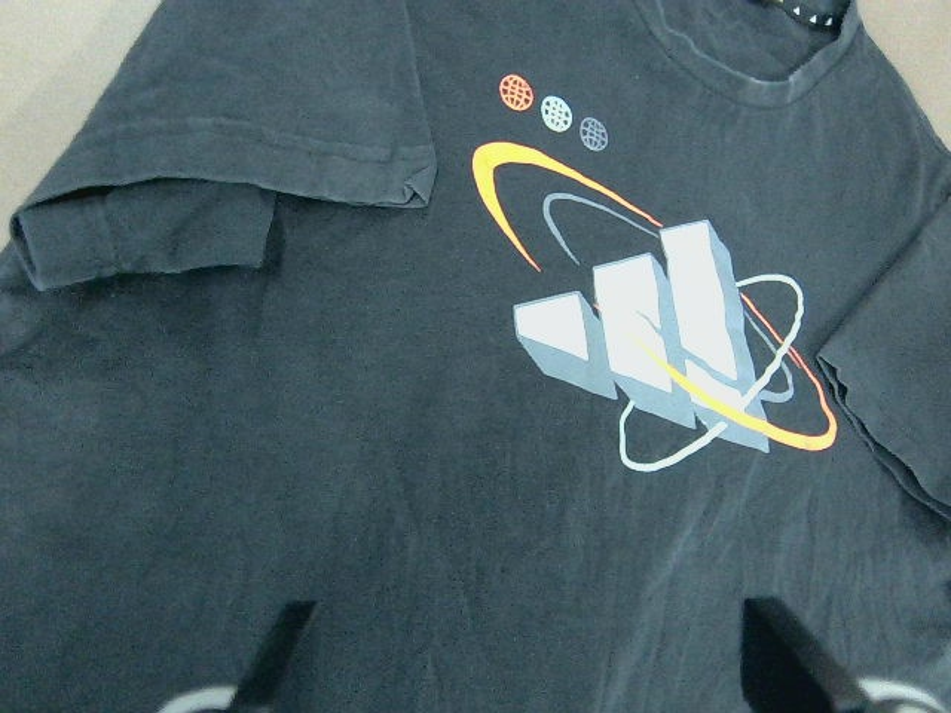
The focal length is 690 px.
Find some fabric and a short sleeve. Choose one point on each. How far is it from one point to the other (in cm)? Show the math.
Fabric: at (586, 400), depth ≈ 31.1 cm
Short sleeve: at (242, 103), depth ≈ 23.8 cm
Offset in the image plane ≈ 16.8 cm
Depth offset = 31.1 - 23.8 = 7.3 cm
Straight-line distance = sqrt(offset in the image plane^2 + depth offset^2) = sqrt(16.8^2 + 7.3^2) = 18.3 cm
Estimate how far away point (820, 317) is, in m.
0.402
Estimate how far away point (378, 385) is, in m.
0.266
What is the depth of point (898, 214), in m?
0.453
